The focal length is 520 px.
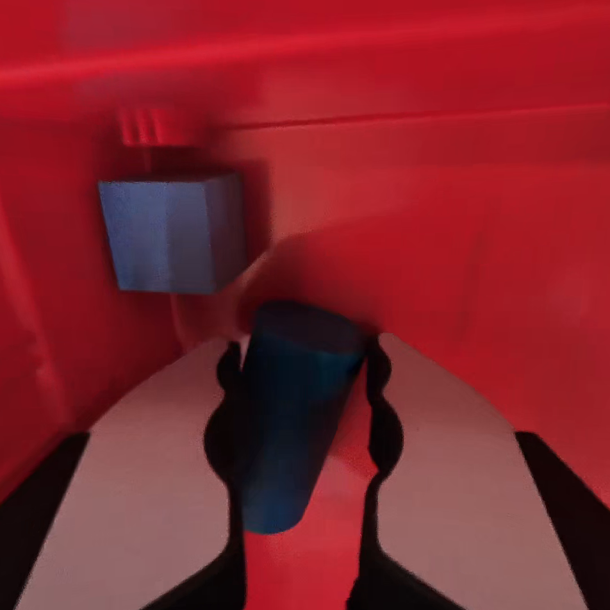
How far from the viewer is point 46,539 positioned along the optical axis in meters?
0.069

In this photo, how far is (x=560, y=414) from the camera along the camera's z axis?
14.0 centimetres

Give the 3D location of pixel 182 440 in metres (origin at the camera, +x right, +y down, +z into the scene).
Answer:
(-0.021, 0.025, 0.089)

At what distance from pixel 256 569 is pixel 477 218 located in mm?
148

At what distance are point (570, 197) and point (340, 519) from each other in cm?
11.9

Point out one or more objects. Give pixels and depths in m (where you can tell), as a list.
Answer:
- blue cylinder (296,420): 0.126 m
- red bin (560,97)

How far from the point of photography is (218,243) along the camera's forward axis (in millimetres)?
122

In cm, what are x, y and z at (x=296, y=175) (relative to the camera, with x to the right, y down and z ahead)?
(-0.2, -3.1, 13.5)

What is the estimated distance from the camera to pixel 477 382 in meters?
0.142

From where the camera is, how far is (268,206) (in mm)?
139

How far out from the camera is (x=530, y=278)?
131mm

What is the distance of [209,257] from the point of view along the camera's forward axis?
120mm

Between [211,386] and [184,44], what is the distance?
6.3 centimetres

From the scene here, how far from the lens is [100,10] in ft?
0.159
